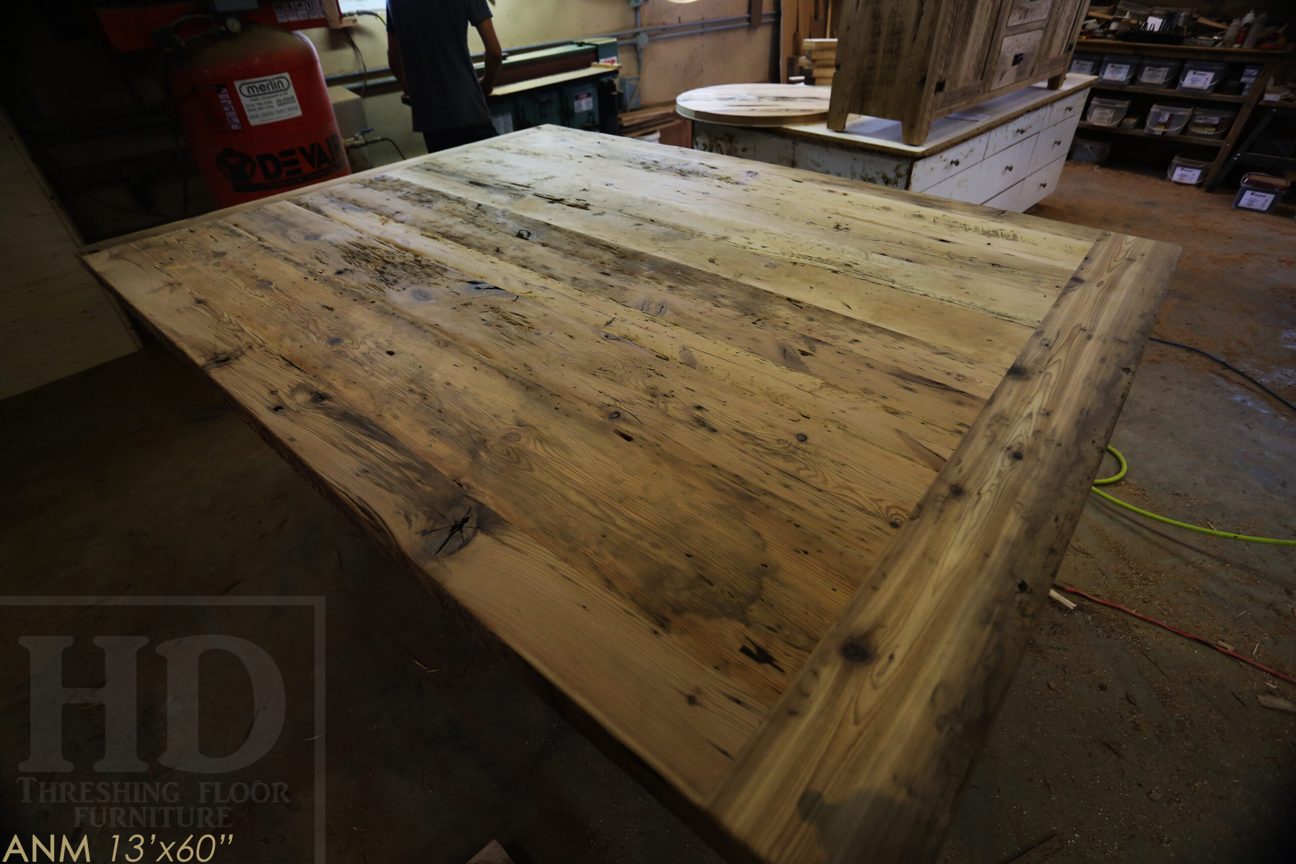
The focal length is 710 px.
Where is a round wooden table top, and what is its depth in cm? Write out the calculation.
Position in the image: (755, 104)
Opposite edges: (676, 105), (827, 104)
Size in pixels = √((827 − 676)² + (105 − 104)²) = 151 px
Real size ≈ 75.4 cm
Distance from the camera = focal length × real size / size in pixels = 710 × 75.4 / 151 = 354.5 cm
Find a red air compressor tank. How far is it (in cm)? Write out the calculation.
Position in the image: (257, 113)
Opposite edges: (207, 36), (302, 186)
Size in pixels = √((302 − 207)² + (186 − 36)²) = 178 px
Real size ≈ 79.6 cm
Distance from the camera = focal length × real size / size in pixels = 710 × 79.6 / 178 = 317.5 cm
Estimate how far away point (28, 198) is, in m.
3.107
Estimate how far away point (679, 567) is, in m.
1.270
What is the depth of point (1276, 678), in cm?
215.5
